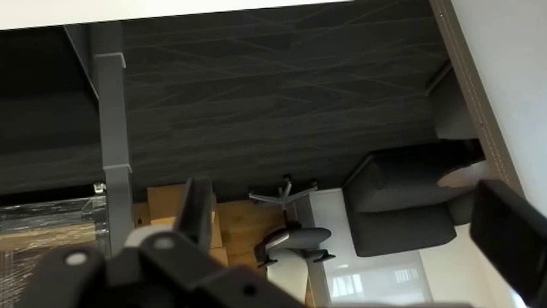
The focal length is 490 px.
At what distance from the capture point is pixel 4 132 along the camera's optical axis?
4.178ft

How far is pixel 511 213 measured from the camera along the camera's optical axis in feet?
0.460

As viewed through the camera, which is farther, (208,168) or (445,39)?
(208,168)

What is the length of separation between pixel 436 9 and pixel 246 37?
89.6 cm

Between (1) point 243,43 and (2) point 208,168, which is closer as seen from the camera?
(1) point 243,43

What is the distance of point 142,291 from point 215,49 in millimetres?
2315

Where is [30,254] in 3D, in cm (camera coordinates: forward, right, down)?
(388.8, -196.8, 81.4)

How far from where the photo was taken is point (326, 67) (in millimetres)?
2718

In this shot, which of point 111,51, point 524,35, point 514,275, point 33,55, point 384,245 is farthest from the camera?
point 384,245

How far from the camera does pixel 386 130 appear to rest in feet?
12.643

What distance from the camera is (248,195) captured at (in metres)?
4.873

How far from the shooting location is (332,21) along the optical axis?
2.306 metres

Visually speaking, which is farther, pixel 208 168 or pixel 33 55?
pixel 208 168

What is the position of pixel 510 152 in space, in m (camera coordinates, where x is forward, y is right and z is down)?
(1.498, 0.704, -0.006)

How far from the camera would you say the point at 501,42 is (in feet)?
4.804

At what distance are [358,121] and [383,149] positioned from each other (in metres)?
0.868

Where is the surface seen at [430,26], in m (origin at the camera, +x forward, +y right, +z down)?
(2.496, 0.787, -0.646)

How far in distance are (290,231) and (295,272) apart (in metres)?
0.573

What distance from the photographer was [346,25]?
236.4 cm

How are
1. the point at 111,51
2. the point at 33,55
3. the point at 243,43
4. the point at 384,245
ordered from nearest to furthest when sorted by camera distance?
the point at 33,55
the point at 111,51
the point at 243,43
the point at 384,245

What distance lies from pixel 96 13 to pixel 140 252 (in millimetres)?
628

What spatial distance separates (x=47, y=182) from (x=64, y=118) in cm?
286.9

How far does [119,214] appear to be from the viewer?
1114mm
